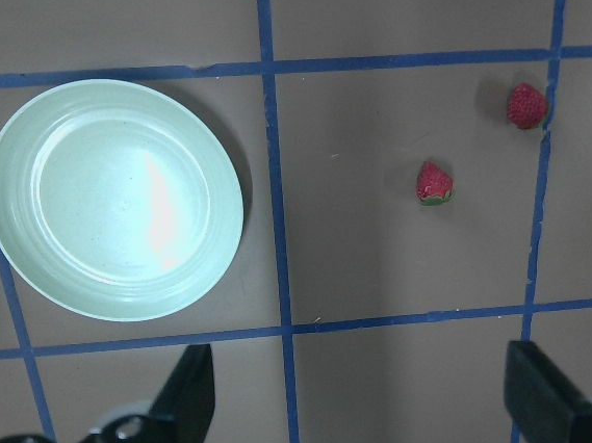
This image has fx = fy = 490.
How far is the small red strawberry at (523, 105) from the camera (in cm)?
40.4
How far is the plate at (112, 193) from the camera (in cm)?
36.8
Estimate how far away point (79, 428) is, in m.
0.48
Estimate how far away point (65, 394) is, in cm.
46.6
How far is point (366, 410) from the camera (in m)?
0.50
